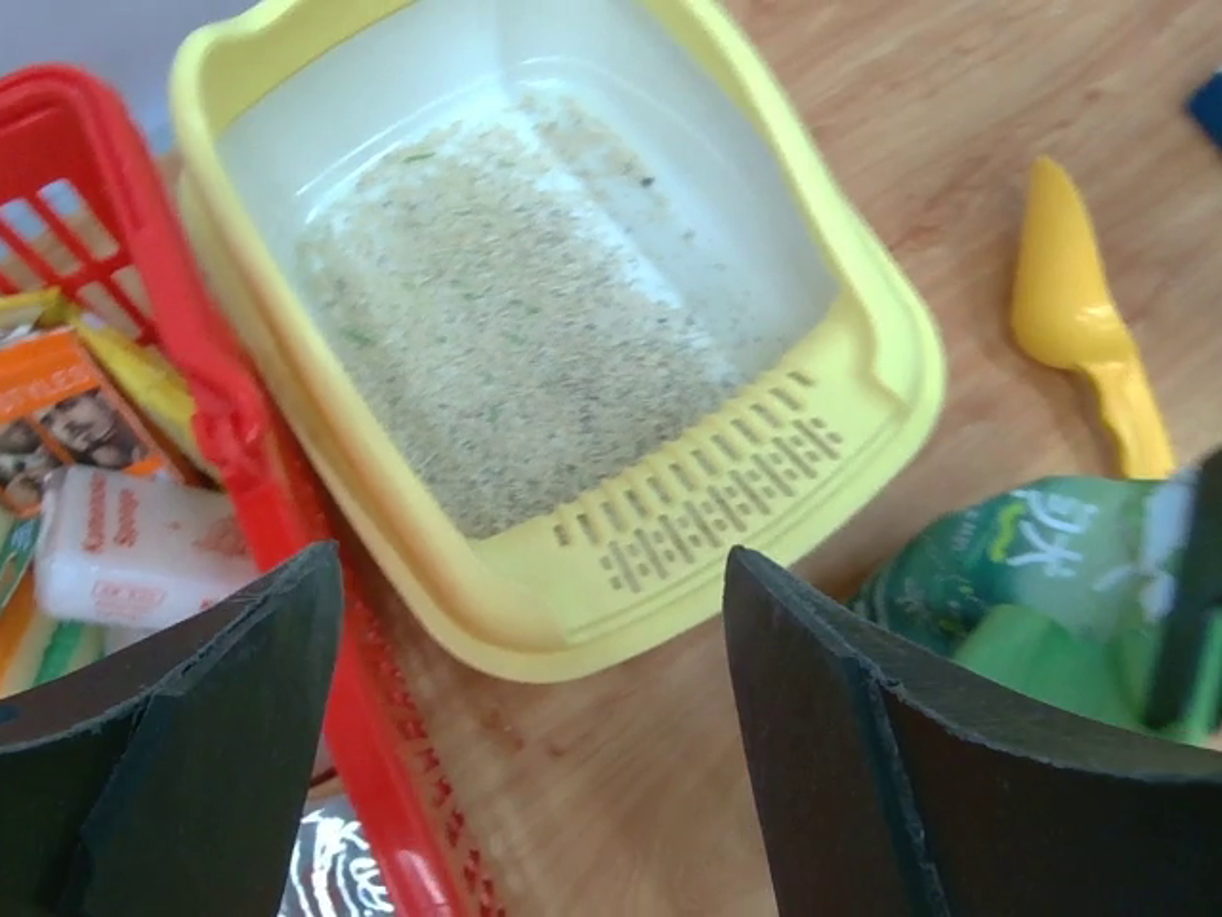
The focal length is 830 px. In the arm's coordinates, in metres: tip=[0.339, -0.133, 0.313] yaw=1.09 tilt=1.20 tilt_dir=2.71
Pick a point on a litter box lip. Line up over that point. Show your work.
Litter box lip: at (464, 600)
Where the gripper would land: (583, 659)
Gap right in the picture ≈ -0.049 m
Gap up in the picture ≈ 0.023 m
Picture right, in the arm's axes = (cos(yaw), sin(yaw)) = (cos(1.09), sin(1.09)) = (0.462, 0.887)
Picture up, in the arm's axes = (-sin(yaw), cos(yaw)) = (-0.887, 0.462)
Move = gap right × picture right + gap up × picture up = -0.049 × (0.462, 0.887) + 0.023 × (-0.887, 0.462) = (-0.043, -0.033) m
New position = tip + move = (0.339, -0.133) + (-0.043, -0.033) = (0.296, -0.166) m
Length of the move = √((-0.043)² + (-0.033)²) = 0.054 m
Lined up to begin with (within 0.02 m)? 0.054 ≥ 0.02, so no
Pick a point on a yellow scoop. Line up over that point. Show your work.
Yellow scoop: at (1072, 329)
Where the gripper would land: (583, 659)
Gap right in the picture ≈ 0.254 m
Gap up in the picture ≈ 0.172 m
Picture right, in the arm's axes = (cos(yaw), sin(yaw)) = (cos(1.09), sin(1.09)) = (0.462, 0.887)
Picture up, in the arm's axes = (-sin(yaw), cos(yaw)) = (-0.887, 0.462)
Move = gap right × picture right + gap up × picture up = 0.254 × (0.462, 0.887) + 0.172 × (-0.887, 0.462) = (-0.035, 0.305) m
New position = tip + move = (0.339, -0.133) + (-0.035, 0.305) = (0.304, 0.172) m
Length of the move = √((-0.035)² + 0.305²) = 0.307 m
Lined up to begin with (within 0.02 m)? 0.307 ≥ 0.02, so no
